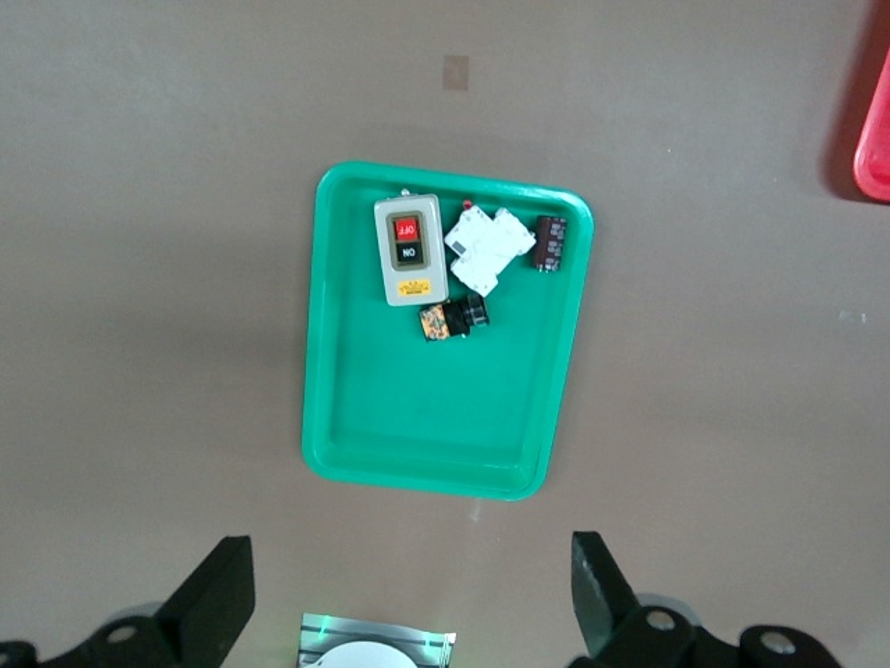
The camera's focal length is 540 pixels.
- width across the green tray: 10.5 in.
